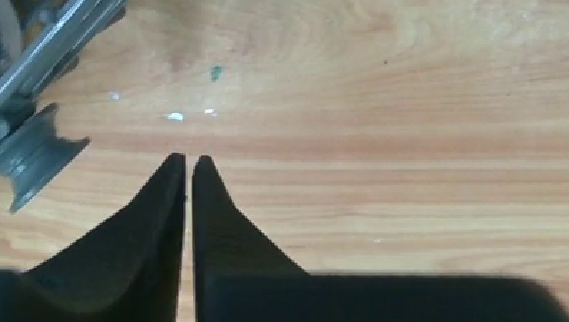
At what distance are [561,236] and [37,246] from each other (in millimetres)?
217

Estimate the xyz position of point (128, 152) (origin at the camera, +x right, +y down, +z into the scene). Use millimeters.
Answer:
(-65, -4, 251)

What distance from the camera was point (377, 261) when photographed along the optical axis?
253 millimetres

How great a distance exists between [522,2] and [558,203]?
74 mm

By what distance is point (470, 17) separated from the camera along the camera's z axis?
20.8 centimetres

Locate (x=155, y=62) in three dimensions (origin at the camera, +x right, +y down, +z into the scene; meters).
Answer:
(-0.050, -0.038, 0.232)

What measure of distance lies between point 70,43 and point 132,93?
9.0 centimetres

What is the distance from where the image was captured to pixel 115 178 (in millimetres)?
257

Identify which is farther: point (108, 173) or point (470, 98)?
point (108, 173)

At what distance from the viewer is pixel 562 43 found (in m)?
0.207

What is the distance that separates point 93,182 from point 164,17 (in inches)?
3.20

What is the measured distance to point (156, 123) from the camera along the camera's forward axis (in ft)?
0.797

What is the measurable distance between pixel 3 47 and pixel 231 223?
0.470 feet

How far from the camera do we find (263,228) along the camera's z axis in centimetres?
25.5

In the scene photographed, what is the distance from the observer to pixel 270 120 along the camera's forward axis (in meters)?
0.235

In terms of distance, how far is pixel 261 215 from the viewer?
0.253 meters

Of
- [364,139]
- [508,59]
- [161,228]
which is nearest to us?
[161,228]

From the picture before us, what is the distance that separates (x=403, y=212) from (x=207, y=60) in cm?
9.3

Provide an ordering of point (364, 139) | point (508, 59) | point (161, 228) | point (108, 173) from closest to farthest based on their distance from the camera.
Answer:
point (161, 228), point (508, 59), point (364, 139), point (108, 173)

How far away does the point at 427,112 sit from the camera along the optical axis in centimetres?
22.4

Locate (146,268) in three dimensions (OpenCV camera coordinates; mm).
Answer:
(-18, 14, 80)

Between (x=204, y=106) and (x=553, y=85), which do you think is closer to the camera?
(x=553, y=85)

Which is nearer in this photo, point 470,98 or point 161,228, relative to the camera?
point 161,228
